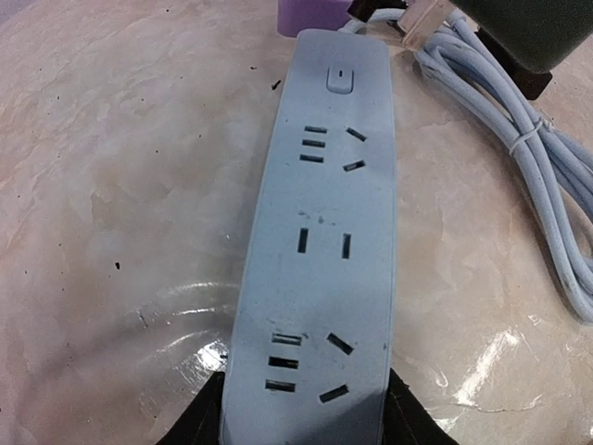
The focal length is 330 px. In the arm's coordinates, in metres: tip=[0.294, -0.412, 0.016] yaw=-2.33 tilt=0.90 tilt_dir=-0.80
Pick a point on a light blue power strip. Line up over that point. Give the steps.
Light blue power strip: at (309, 361)
Where the gripper would land: (301, 385)
Error right in the picture ≈ 0.002 m
Error up in the picture ≈ 0.007 m
Picture right, in the arm's axes = (cos(yaw), sin(yaw)) = (cos(-2.33), sin(-2.33)) = (-0.688, -0.725)
Picture up, in the arm's axes = (-sin(yaw), cos(yaw)) = (0.725, -0.688)
Move = error right · picture right + error up · picture up = 0.002 · (-0.688, -0.725) + 0.007 · (0.725, -0.688) = (0.004, -0.006) m
Target = tip + move = (0.294, -0.412) + (0.004, -0.006) = (0.298, -0.418) m
Distance to move = √(0.004² + (-0.006)²) = 0.007 m
Lined up already (within 0.02 m)? 0.007 < 0.02, so yes
